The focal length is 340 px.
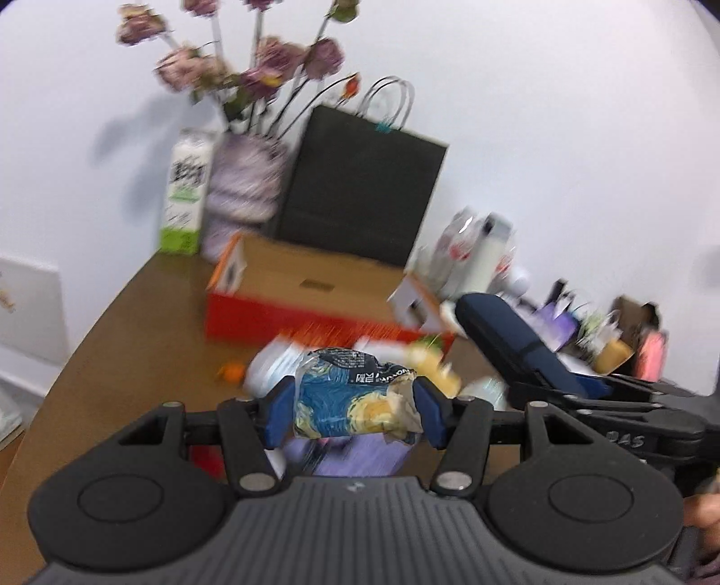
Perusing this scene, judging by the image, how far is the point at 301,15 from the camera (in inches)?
19.23

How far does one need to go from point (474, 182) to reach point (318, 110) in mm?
407

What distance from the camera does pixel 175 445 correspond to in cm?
6.9

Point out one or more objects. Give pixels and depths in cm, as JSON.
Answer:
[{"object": "crumpled blue-and-yellow swirl-print packet", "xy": [356, 401], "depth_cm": 14.0}, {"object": "brown wooden bench", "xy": [135, 324], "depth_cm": 36.0}]

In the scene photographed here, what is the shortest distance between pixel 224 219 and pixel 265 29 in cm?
40.7

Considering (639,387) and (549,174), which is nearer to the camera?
(639,387)

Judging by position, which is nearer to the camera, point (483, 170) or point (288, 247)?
point (288, 247)

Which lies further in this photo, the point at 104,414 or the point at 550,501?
the point at 104,414

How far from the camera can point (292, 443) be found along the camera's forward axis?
11.01 inches

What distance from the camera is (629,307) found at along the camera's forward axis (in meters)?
0.977

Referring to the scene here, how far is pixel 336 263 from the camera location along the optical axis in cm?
61.3

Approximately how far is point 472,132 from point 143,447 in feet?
2.630

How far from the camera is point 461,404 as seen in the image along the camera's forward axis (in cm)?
10.1

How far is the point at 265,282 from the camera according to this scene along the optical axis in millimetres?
578

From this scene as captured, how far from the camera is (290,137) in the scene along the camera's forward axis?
0.610 meters

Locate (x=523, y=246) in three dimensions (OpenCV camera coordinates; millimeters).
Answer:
(451, -150, 830)

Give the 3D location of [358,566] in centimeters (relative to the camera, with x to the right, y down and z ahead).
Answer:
(0.0, 3.9, 3.9)

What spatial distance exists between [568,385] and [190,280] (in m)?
0.531
